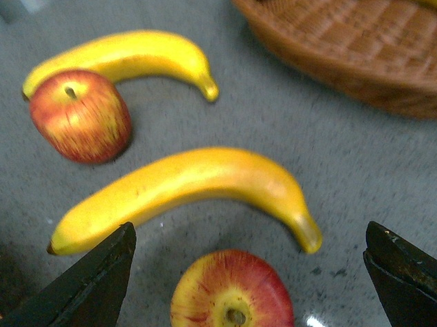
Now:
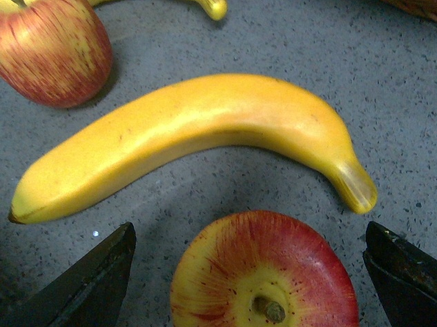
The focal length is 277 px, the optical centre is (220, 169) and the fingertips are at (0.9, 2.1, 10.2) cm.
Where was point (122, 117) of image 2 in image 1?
[139, 178]
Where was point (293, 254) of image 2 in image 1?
[252, 279]
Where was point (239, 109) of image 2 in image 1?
[224, 174]
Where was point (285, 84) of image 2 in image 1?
[257, 156]
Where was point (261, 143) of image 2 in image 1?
[240, 198]
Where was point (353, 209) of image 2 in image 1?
[306, 250]
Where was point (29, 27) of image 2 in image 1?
[78, 114]
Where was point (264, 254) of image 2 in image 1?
[233, 278]
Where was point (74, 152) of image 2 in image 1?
[103, 202]
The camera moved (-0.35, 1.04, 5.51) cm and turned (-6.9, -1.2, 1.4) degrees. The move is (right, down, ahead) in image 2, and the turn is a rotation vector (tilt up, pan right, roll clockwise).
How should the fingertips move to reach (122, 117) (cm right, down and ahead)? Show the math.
In image 1: (139, 178)
Lens distortion: small
Corrected for the turn = (139, 178) rotated by (6.9, 1.2, -1.4) degrees = (145, 147)
Parallax in y = 147 − 117 = 30 px
Pixels from centre = 147 − 169 = -22 px
Depth = (focal length × move down − pixels from centre × move ahead) / parallax = (277 × 1.04 − (-22) × 5.51) / 30 = (288.08 − (-121.22)) / 30 = 409.3 / 30 = 13.6 cm
Right of the camera = (x − centre x) × depth / focal length = (122 − 220) × 13.6 / 277 = -4.8 cm
Down from the camera = (y − centre y) × depth / focal length = (117 − 169) × 13.6 / 277 = -2.6 cm
From the fingertips = (right, down, depth) − fingertips = (-4.8, -2.6, 13.6) − (0.9, 2.1, 10.2) = (-5.7, -4.7, 3.4) cm
Would the fingertips close on that exact spot? no
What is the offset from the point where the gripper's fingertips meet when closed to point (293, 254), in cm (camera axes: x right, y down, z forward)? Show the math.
In image 1: (252, 279)
Lens distortion: small
Corrected for the turn = (252, 279) rotated by (6.9, 1.2, -1.4) degrees = (259, 241)
Parallax in x = 259 − 293 = -34 px
Pixels from centre = 259 − 220 = 39 px
Depth = (focal length × move right − pixels from centre × move ahead) / parallax = (277 × (-0.35) − 39 × 5.51) / (-34) = (-96.95 − 214.89) / (-34) = -311.84 / (-34) = 9.2 cm
Right of the camera = (x − centre x) × depth / focal length = (293 − 220) × 9.2 / 277 = 2.4 cm
Down from the camera = (y − centre y) × depth / focal length = (254 − 169) × 9.2 / 277 = 2.8 cm
From the fingertips = (right, down, depth) − fingertips = (2.4, 2.8, 9.2) − (0.9, 2.1, 10.2) = (1.5, 0.7, -1.0) cm
Would the fingertips close on that exact spot? yes
